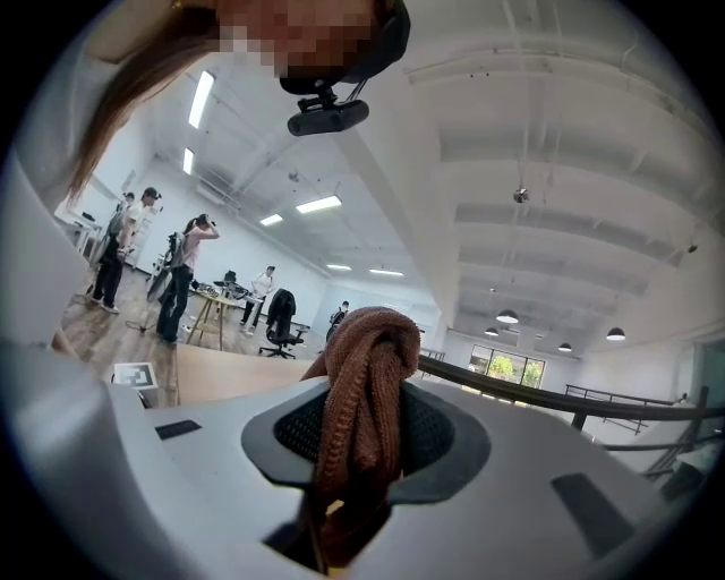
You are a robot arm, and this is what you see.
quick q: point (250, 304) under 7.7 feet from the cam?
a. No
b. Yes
a. No
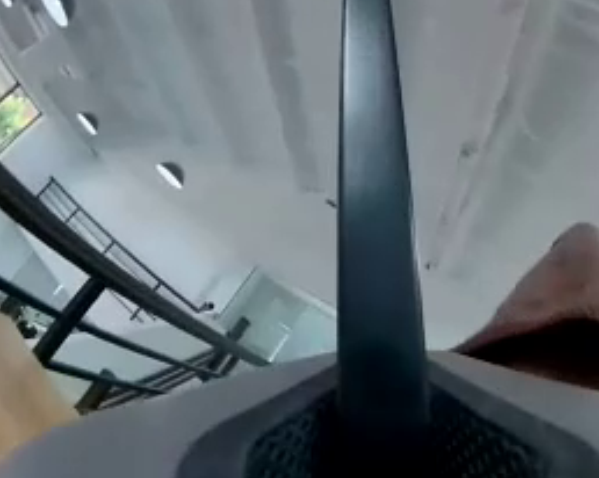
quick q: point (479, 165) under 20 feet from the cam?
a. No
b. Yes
b. Yes
